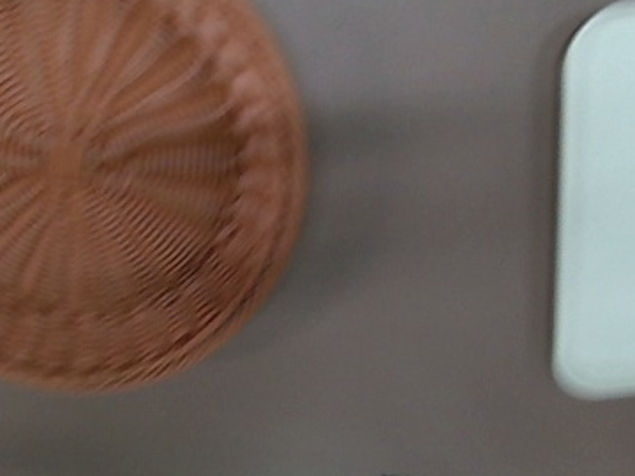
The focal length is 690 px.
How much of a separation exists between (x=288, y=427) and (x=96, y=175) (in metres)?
0.238

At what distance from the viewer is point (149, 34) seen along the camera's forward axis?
1.324 ft

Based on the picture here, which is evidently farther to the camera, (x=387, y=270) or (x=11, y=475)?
(x=11, y=475)

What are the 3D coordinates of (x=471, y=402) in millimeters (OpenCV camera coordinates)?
(114, 123, 523)

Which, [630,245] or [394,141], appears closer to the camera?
[394,141]

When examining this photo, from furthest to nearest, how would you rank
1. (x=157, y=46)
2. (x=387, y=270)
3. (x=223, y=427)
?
1. (x=223, y=427)
2. (x=387, y=270)
3. (x=157, y=46)

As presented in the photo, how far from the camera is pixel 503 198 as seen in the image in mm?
472

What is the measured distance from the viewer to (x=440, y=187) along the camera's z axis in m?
0.466

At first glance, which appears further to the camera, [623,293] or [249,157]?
[623,293]

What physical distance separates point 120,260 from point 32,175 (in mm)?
79

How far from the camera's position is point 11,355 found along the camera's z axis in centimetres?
43.0

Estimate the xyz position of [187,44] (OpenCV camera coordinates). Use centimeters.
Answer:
(-7.8, -11.5, 40.7)

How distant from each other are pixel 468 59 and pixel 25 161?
0.286 metres

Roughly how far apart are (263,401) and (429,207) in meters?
0.187

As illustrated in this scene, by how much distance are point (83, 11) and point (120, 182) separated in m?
0.105

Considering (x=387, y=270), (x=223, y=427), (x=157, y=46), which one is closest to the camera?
(x=157, y=46)

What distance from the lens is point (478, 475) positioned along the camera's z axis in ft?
1.790

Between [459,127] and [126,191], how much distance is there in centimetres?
21.8

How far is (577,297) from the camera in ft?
1.634

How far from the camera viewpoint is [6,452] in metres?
0.508

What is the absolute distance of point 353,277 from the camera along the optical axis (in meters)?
0.482

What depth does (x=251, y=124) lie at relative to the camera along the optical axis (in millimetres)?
411

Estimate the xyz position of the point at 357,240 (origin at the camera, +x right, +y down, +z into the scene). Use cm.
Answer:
(2.6, 0.2, 47.3)
